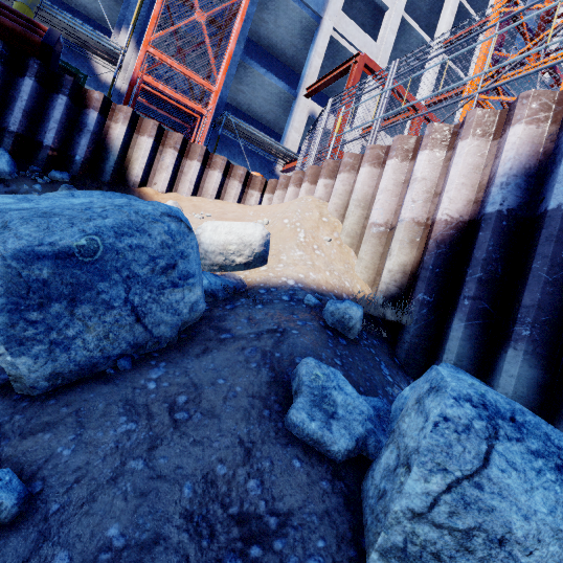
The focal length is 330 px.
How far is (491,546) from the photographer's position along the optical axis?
3.49 feet

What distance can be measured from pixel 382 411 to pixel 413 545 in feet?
2.68

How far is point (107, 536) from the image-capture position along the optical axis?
3.83 feet

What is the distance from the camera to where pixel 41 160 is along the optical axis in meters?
5.46

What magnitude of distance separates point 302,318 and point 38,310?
192cm

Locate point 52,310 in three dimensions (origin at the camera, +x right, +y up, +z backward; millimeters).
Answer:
(-1185, -149, -1656)

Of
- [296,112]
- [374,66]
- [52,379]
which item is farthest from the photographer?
[296,112]

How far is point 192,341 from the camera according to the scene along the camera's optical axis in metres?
2.33

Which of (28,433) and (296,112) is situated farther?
(296,112)

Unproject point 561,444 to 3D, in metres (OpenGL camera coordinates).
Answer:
(0.95, -0.56, -1.20)

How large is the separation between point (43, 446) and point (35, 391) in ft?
1.19

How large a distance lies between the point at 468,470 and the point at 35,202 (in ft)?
8.36

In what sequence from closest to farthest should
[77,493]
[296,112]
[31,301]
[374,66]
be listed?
[77,493] → [31,301] → [374,66] → [296,112]

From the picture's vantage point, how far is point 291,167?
15.9 m

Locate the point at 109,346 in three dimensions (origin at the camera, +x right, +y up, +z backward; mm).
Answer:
(-1015, -385, -1901)

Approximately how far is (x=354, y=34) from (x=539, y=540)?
22.5 metres

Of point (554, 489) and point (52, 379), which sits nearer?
point (554, 489)

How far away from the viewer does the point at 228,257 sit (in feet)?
12.3

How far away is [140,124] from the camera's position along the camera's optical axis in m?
6.34

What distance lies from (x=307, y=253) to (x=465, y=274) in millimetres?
1767

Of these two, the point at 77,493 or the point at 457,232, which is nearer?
the point at 77,493

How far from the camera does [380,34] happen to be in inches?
770

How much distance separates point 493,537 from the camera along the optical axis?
1064 mm
